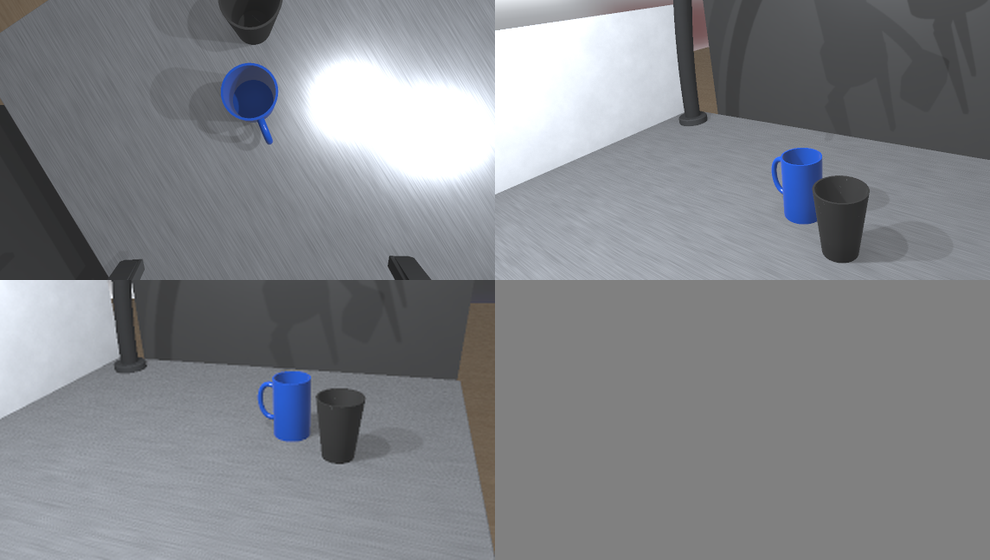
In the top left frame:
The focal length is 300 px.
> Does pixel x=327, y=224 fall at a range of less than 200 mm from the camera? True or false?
false
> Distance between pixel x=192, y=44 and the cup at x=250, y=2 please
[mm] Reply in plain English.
It comes to 112 mm.
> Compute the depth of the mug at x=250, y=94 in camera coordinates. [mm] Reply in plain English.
Around 475 mm.
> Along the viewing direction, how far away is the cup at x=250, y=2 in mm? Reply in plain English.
The cup at x=250, y=2 sits about 445 mm away.
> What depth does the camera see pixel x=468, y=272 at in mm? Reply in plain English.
About 470 mm from the camera.
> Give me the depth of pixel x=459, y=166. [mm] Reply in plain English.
Close to 465 mm.
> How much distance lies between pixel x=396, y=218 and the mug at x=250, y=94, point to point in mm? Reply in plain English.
They're about 299 mm apart.
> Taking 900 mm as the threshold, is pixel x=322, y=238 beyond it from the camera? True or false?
false
